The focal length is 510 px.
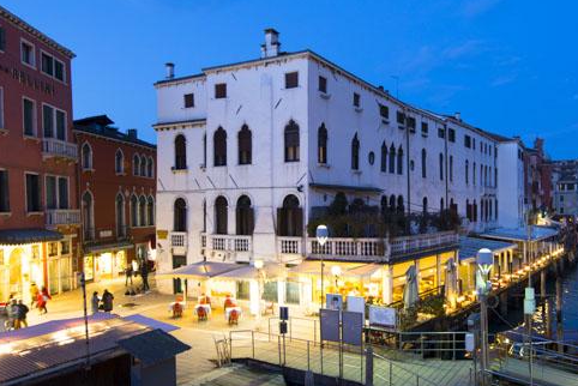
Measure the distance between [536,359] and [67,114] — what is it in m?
24.8

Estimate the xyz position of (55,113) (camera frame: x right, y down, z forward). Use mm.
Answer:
(-11369, -3874, 27265)

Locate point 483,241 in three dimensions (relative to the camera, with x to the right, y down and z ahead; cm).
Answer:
(1290, 321, 3242)

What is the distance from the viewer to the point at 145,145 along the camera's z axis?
36.1 meters

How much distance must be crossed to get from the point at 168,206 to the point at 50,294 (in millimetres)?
7025

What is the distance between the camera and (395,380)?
532 inches

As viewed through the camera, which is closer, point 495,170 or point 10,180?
point 10,180

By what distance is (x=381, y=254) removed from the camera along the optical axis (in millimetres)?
20045

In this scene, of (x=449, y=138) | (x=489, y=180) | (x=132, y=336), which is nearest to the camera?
(x=132, y=336)

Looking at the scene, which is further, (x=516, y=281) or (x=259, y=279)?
(x=516, y=281)

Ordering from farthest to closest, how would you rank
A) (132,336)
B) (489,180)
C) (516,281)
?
(489,180) → (516,281) → (132,336)

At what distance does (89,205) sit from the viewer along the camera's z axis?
31607mm

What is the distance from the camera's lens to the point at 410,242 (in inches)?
853

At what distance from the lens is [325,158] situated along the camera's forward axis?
24042mm

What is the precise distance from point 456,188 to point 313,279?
69.4 feet

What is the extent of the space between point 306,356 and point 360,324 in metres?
2.26

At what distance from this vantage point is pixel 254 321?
21.1 metres

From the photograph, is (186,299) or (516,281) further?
(516,281)

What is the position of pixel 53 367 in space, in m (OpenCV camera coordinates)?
(-4.57, 3.46, 10.54)

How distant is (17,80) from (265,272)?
1380 centimetres

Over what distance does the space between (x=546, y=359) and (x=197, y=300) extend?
15958 millimetres

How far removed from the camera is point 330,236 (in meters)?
21.7

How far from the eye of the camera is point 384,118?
2935 centimetres
